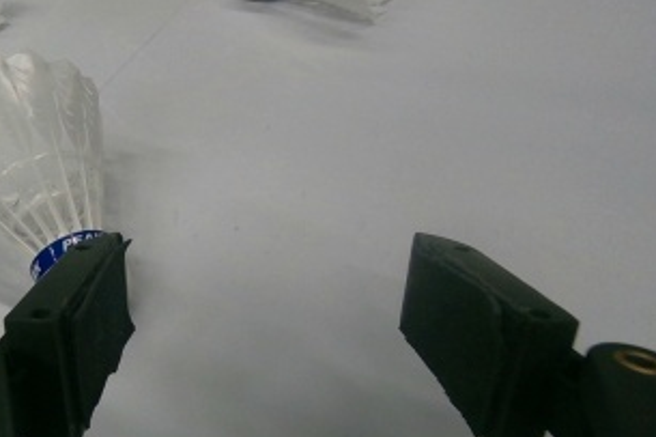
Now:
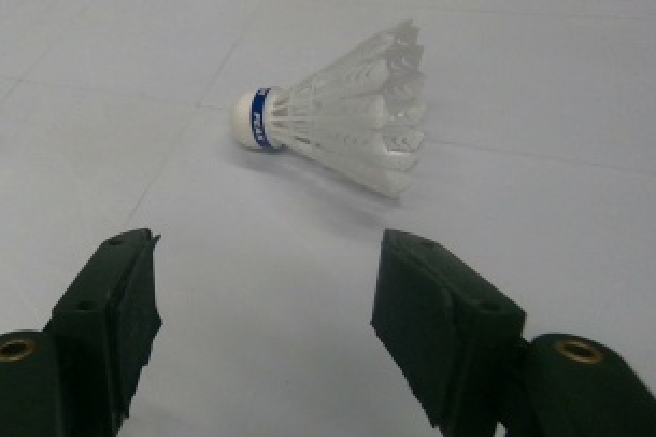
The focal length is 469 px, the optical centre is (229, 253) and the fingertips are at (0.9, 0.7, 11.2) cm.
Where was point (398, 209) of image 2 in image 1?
[373, 27]
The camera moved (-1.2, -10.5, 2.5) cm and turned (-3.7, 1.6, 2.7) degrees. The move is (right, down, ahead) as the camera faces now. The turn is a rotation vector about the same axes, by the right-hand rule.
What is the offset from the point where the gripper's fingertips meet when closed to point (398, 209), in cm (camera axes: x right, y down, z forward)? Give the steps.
Match in image 1: (373, 27)
Lens distortion: small
With the camera's turn undone = (373, 27) rotated by (3.7, -1.6, -2.7) degrees = (352, -16)
Disparity in y = -16 - 209 = -225 px
Pixels from centre = -16 - 253 = -269 px
Depth = (focal length × move down - pixels from centre × move ahead) / disparity = (469 × (-10.5) - (-269) × 2.5) / (-225) = (-4924.5 - (-672.5)) / (-225) = -4252 / (-225) = 18.9 cm
Right of the camera = (x - centre x) × depth / focal length = (398 - 229) × 18.9 / 469 = 6.8 cm
Down from the camera = (y - centre y) × depth / focal length = (209 - 253) × 18.9 / 469 = -1.8 cm
From the fingertips = (right, down, depth) - fingertips = (6.8, -1.8, 18.9) - (0.9, 0.7, 11.2) = (5.9, -2.5, 7.7) cm
Between the fingers? no
